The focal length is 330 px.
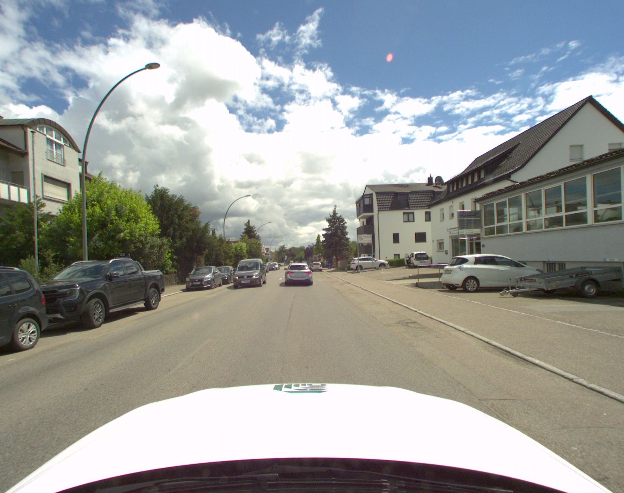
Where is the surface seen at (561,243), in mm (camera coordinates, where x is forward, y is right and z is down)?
(13901, 10157, -98)

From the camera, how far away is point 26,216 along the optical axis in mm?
17635

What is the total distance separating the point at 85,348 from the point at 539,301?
11.9m

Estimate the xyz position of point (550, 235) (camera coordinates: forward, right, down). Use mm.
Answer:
(14466, 10106, -426)

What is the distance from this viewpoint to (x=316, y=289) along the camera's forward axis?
702 inches

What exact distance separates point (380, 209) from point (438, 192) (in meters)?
8.46

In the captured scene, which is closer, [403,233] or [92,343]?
[92,343]

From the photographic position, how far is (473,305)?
9.60 m

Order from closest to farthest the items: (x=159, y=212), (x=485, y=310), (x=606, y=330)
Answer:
(x=606, y=330) → (x=485, y=310) → (x=159, y=212)

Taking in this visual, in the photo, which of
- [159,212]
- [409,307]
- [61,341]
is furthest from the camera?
[159,212]

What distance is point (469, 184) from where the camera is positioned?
32793 millimetres

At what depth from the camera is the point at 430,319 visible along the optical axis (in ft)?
27.6

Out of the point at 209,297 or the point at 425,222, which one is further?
the point at 425,222

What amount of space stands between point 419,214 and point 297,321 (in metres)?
40.2

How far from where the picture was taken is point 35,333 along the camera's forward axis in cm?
619

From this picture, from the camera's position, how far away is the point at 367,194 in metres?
47.7

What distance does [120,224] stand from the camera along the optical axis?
57.6 ft

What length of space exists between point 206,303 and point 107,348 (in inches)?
264

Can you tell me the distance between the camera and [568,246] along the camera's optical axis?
13540 mm

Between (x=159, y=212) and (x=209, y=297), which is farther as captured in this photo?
(x=159, y=212)

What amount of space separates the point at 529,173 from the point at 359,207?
26971mm

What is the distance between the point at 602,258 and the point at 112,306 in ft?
53.7

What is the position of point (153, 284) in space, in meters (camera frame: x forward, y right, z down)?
(11.76, -5.92, 1.39)
